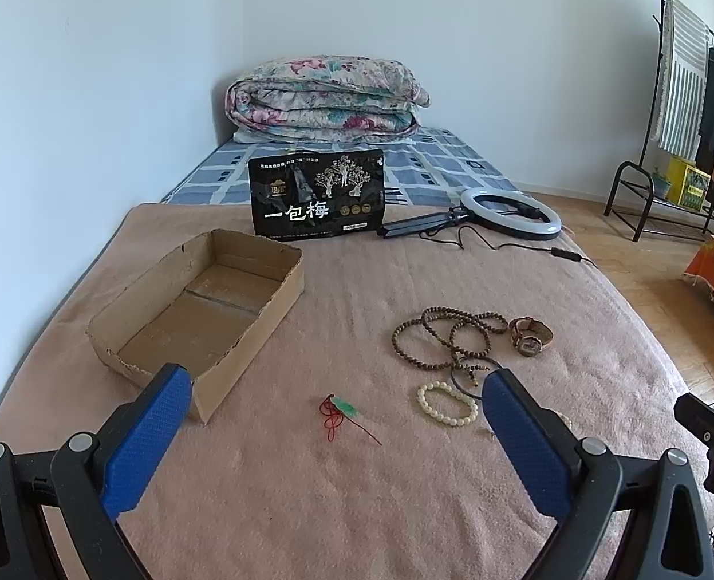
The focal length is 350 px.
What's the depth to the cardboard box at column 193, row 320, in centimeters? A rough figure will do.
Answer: Roughly 42 cm.
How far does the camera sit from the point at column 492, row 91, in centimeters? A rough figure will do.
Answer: That's 155 cm.
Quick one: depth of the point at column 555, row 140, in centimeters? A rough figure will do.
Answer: About 171 cm.
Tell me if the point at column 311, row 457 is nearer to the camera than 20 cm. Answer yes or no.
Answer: no
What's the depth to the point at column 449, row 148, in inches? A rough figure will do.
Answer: Roughly 52 in from the viewpoint.
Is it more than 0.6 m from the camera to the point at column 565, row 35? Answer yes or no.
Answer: yes
